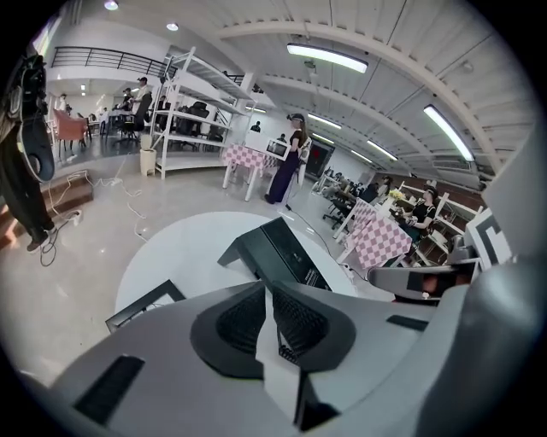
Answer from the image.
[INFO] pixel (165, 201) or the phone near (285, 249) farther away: pixel (165, 201)
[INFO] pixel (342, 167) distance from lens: 4.58m
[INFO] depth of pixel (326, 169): 4.90m
